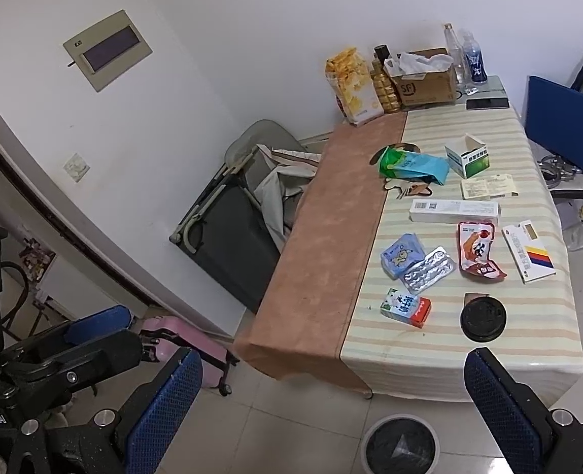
Quick one: depth of the carton at (405, 306)? (Unit: centimetres) Just the number.

54.3

